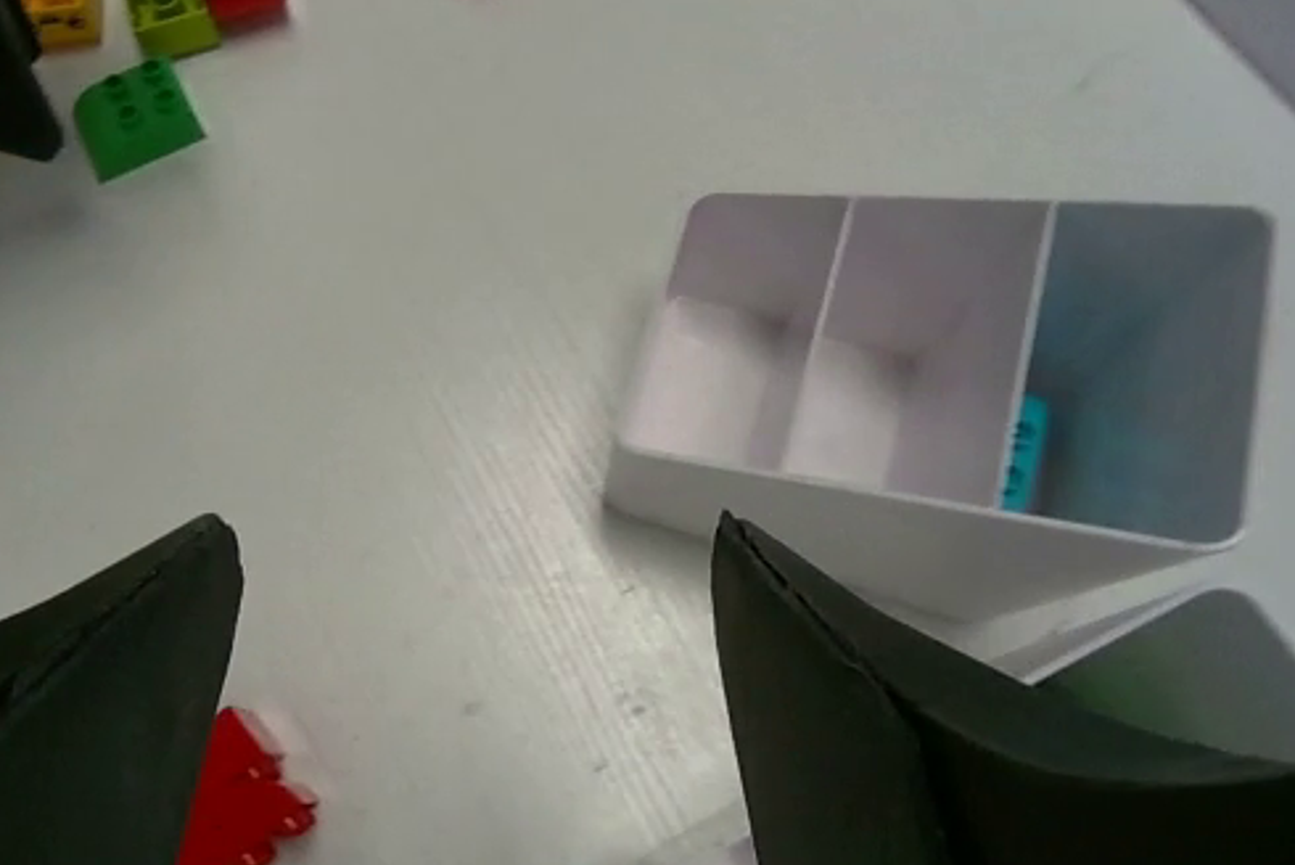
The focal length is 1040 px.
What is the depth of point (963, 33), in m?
0.44
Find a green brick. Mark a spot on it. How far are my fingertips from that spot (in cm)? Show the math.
Where the fingertips would meet: pixel (475, 543), depth ≈ 14.9 cm
Green brick: pixel (133, 120), depth ≈ 40.7 cm
Forward = object depth - fingertip depth = 40.7 - 14.9 = 25.8 cm
Right of the fingertips ≈ -14.6 cm
Down from the fingertips ≈ -13.8 cm
Distance = sqrt(forward^2 + right^2 + down^2) = sqrt(25.8^2 + (-14.6)^2 + (-13.8)^2) = 32.7 cm
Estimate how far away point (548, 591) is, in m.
0.36
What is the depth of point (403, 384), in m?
0.39
